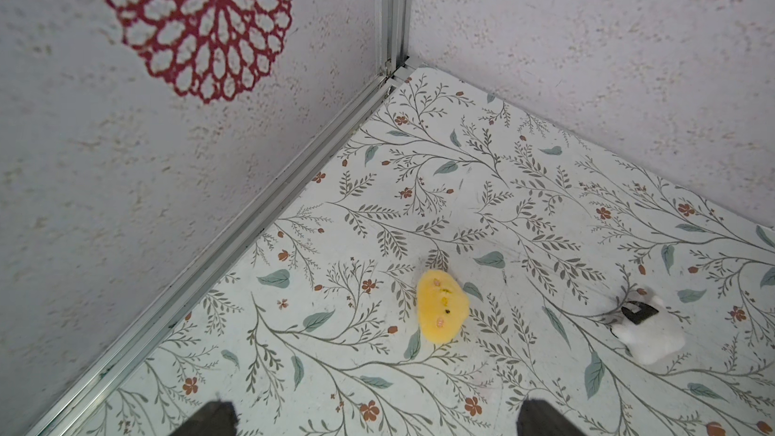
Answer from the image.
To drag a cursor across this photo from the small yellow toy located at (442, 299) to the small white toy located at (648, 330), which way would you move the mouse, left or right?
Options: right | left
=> right
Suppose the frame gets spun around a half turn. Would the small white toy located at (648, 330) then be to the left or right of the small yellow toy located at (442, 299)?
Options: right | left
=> left
